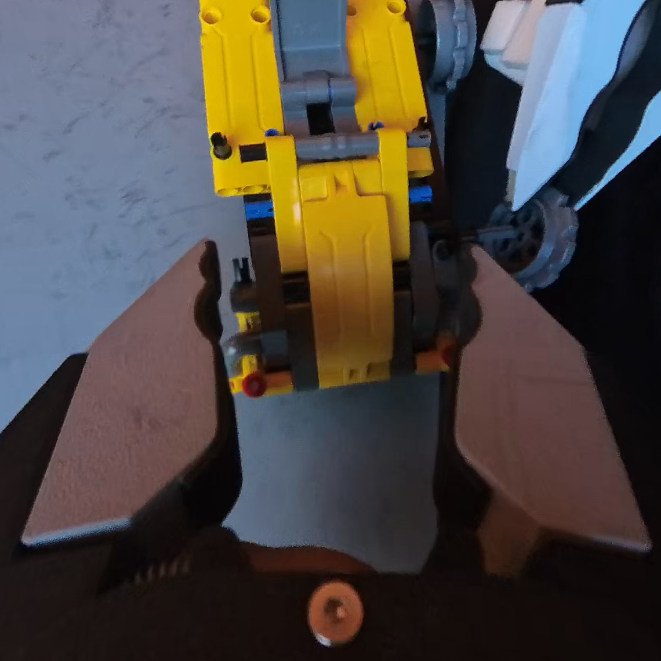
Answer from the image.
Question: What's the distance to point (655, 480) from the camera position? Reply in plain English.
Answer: The depth of point (655, 480) is 6.9 centimeters.

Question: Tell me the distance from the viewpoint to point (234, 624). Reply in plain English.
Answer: In camera coordinates, point (234, 624) has a depth of 5.2 centimeters.

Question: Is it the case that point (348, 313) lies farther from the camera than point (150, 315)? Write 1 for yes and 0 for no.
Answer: 1

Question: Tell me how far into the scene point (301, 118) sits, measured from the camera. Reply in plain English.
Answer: Point (301, 118) lies at roughly 14.1 centimeters from the camera.

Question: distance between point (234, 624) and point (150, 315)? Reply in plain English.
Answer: The estimated distance from point (150, 315) to point (234, 624) is 6.6 centimeters.

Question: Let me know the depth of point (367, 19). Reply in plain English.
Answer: Point (367, 19) is at a depth of 14.8 centimeters.

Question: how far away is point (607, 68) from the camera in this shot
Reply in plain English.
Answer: The camera is separated from point (607, 68) by 13.4 centimeters.

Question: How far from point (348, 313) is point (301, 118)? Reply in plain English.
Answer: Between point (301, 118) and point (348, 313), the distance is 6.3 centimeters.

